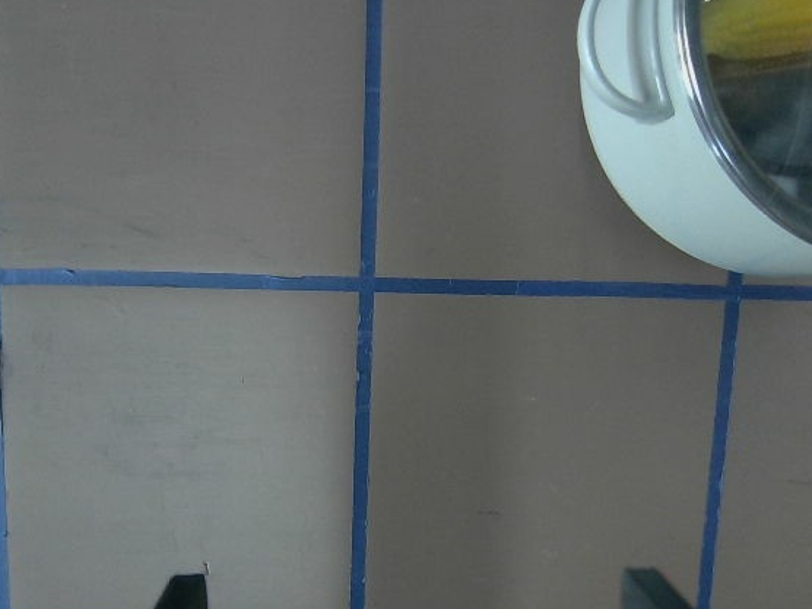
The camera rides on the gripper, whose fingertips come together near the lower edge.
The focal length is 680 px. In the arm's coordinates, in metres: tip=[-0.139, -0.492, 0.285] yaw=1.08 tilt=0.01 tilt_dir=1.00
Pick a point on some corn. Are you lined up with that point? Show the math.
Corn: pixel (747, 24)
Going straight down, the gripper lands at: (370, 385)
Offset right in the picture ≈ 0.194 m
Offset up in the picture ≈ 0.199 m
Picture right, in the arm's axes = (cos(yaw), sin(yaw)) = (cos(1.08), sin(1.08)) = (0.471, 0.882)
Picture up, in the arm's axes = (-sin(yaw), cos(yaw)) = (-0.882, 0.471)
Move = offset right × picture right + offset up × picture up = 0.194 × (0.471, 0.882) + 0.199 × (-0.882, 0.471) = (-0.084, 0.265) m
New position = tip + move = (-0.139, -0.492) + (-0.084, 0.265) = (-0.223, -0.227) m
Length of the move = √((-0.084)² + 0.265²) = 0.278 m
Lined up (within 0.02 m)? 0.278 ≥ 0.02, so no
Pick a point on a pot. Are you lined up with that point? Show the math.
Pot: pixel (704, 130)
Going straight down, the gripper lands at: (370, 385)
Offset right in the picture ≈ 0.147 m
Offset up in the picture ≈ 0.135 m
Picture right, in the arm's axes = (cos(yaw), sin(yaw)) = (cos(1.08), sin(1.08)) = (0.471, 0.882)
Picture up, in the arm's axes = (-sin(yaw), cos(yaw)) = (-0.882, 0.471)
Move = offset right × picture right + offset up × picture up = 0.147 × (0.471, 0.882) + 0.135 × (-0.882, 0.471) = (-0.050, 0.193) m
New position = tip + move = (-0.139, -0.492) + (-0.050, 0.193) = (-0.189, -0.299) m
Length of the move = √((-0.050)² + 0.193²) = 0.199 m
Lined up (within 0.02 m)? 0.199 ≥ 0.02, so no
